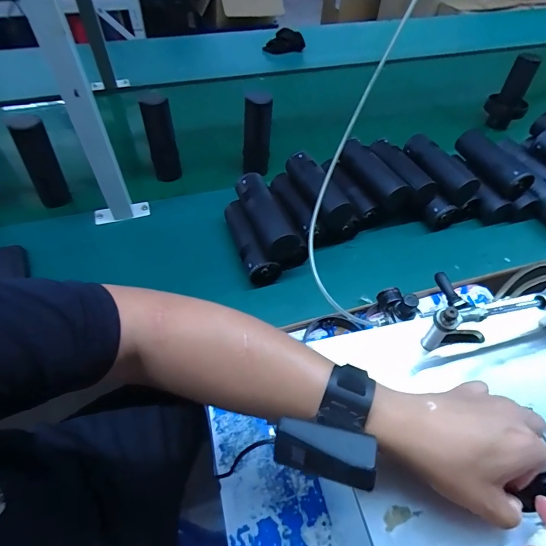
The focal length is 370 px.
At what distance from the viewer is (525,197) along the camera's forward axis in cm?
71.6

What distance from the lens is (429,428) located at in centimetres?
27.7

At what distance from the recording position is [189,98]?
3.646 feet

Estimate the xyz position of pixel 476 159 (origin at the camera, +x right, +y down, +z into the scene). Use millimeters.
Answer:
(405, -226, 739)

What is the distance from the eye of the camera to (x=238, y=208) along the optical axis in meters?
0.65

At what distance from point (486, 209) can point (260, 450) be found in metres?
0.60

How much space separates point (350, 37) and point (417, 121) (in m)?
0.44

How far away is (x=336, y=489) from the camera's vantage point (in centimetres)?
45.1

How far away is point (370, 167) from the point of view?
684 mm

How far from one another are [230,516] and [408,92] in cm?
111.0

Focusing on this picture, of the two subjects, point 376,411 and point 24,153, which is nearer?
point 376,411

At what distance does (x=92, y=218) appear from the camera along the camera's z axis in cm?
71.0

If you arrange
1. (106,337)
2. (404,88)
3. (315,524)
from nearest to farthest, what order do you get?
1. (106,337)
2. (315,524)
3. (404,88)

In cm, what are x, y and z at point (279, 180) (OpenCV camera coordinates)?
(1.2, -17.4, 70.3)

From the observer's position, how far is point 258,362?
0.29 m

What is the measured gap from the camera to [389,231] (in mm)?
716

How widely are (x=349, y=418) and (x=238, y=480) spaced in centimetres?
25.6

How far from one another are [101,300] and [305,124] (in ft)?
2.40

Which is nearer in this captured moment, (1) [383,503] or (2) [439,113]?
(1) [383,503]

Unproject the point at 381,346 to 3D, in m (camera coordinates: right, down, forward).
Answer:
(0.118, 0.079, 0.402)

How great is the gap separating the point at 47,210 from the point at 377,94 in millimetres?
869

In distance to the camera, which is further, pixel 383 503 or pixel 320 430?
pixel 383 503

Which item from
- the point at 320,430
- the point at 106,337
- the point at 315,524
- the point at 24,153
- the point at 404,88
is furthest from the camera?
the point at 404,88
